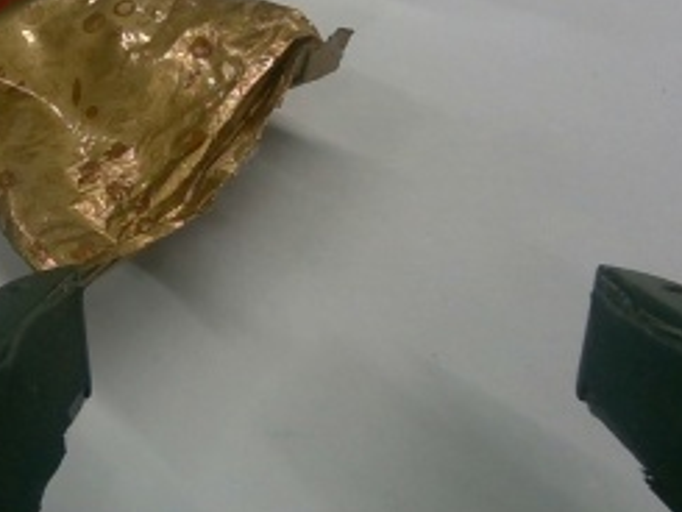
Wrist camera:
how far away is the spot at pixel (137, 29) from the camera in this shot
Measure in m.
0.141

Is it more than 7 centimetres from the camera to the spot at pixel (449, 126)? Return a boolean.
true

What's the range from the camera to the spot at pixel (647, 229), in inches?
5.8

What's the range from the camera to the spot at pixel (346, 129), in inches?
6.6

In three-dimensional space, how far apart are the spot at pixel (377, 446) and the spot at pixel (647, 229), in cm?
8.1

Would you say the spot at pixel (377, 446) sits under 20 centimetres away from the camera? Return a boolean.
true

